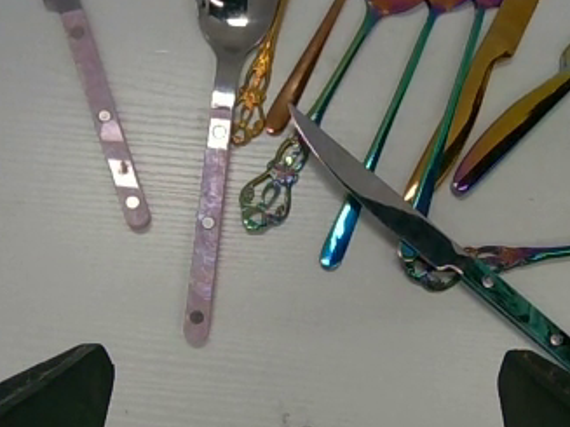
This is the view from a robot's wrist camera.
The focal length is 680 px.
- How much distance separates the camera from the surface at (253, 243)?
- 0.341 m.
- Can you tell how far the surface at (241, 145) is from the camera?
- 0.353 m.
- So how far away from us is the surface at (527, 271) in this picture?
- 0.346 m.
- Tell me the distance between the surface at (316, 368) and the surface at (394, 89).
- 0.152 m.
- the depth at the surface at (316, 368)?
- 0.328 m.
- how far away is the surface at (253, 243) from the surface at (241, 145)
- 0.051 m.
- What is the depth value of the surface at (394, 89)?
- 0.365 m.
